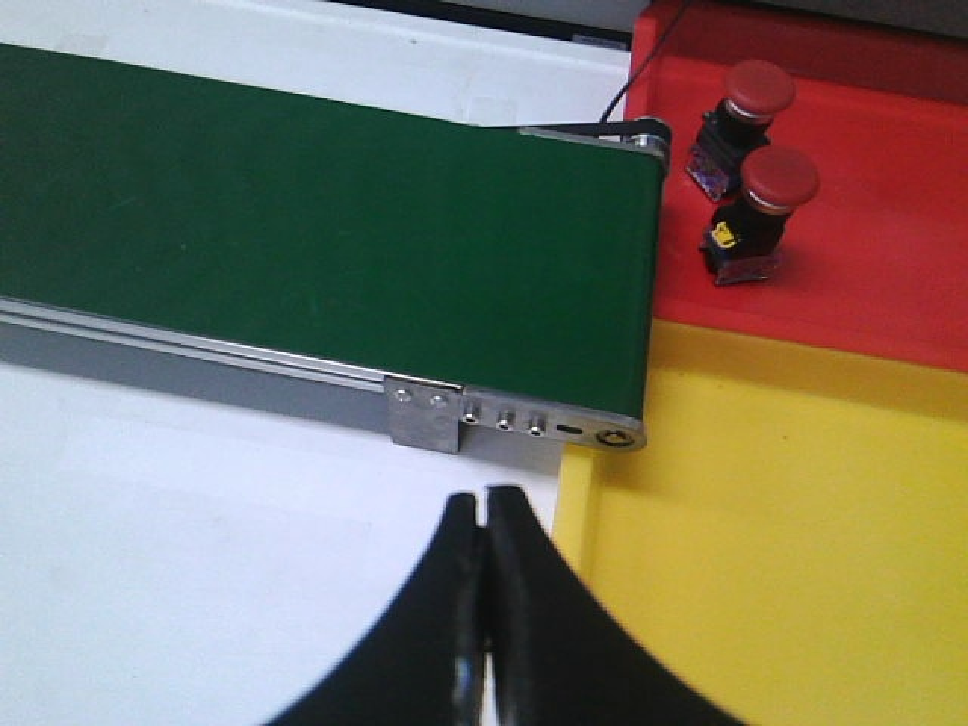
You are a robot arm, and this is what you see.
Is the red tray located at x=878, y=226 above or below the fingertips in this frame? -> Above.
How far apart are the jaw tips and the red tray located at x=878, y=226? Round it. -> About 43 cm.
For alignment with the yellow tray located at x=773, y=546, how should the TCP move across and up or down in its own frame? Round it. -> Right: 14 cm, then down: 14 cm.
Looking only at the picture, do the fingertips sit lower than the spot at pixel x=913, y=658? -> No.
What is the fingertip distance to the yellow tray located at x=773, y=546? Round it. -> About 28 cm.
